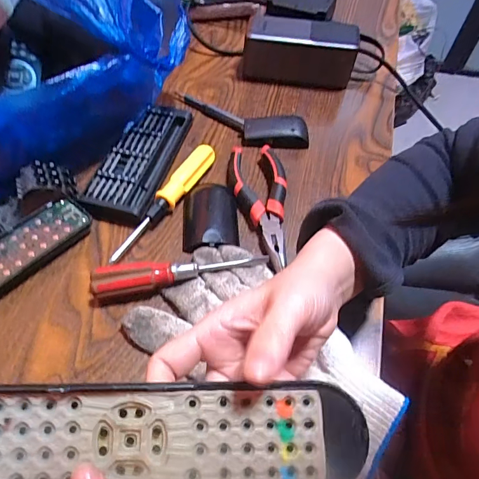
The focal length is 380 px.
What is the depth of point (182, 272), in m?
0.301
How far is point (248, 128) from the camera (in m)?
0.416
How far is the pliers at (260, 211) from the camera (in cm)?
35.1
